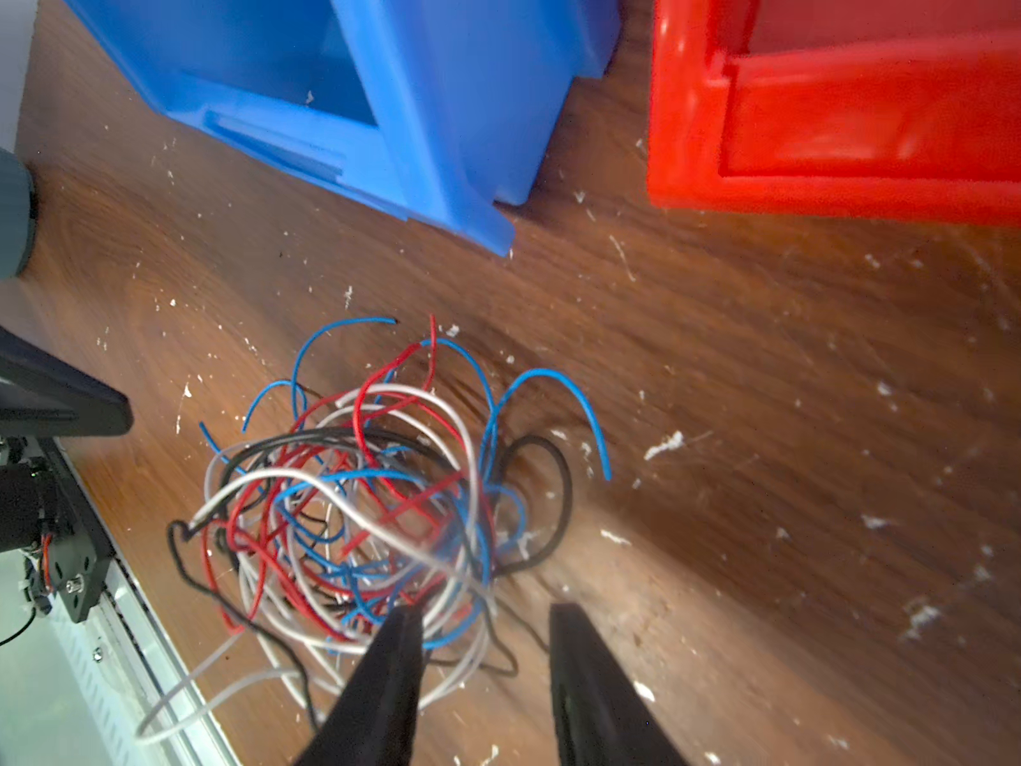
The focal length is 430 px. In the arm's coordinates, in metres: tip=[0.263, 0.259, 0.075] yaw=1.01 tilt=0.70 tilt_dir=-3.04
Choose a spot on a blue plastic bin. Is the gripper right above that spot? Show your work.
Blue plastic bin: at (393, 99)
Spot straight below the gripper: (547, 555)
Error right in the picture ≈ -0.007 m
Error up in the picture ≈ 0.103 m
Picture right, in the arm's axes = (cos(yaw), sin(yaw)) = (cos(1.01), sin(1.01)) = (0.532, 0.847)
Picture up, in the arm's axes = (-sin(yaw), cos(yaw)) = (-0.847, 0.532)
Move = error right × picture right + error up × picture up = -0.007 × (0.532, 0.847) + 0.103 × (-0.847, 0.532) = (-0.091, 0.049) m
Target = tip + move = (0.263, 0.259) + (-0.091, 0.049) = (0.172, 0.308) m
Distance to move = √((-0.091)² + 0.049²) = 0.103 m
Lined up (within 0.02 m)? 0.103 ≥ 0.02, so no
